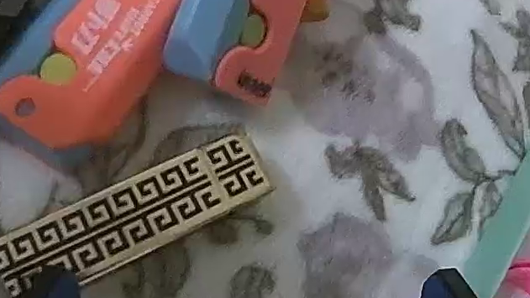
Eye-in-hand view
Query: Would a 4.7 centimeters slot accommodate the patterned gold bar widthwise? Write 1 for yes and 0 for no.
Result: 1
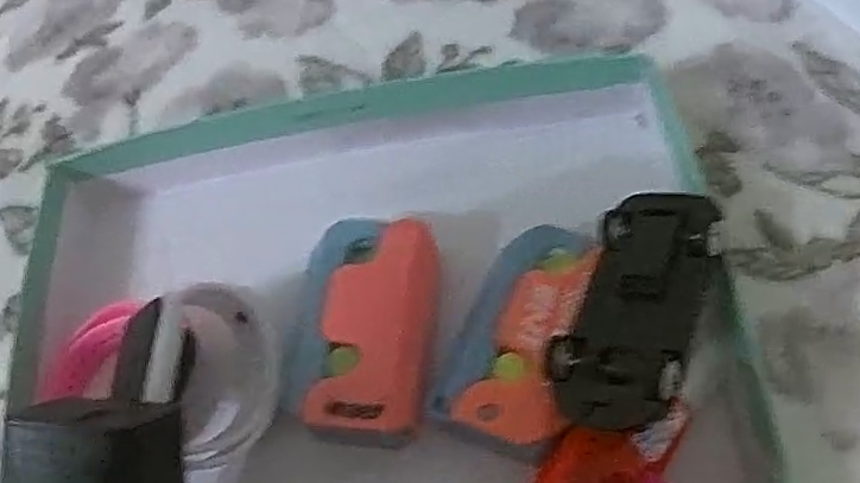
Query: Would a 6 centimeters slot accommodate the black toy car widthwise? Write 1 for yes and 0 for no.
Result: 1
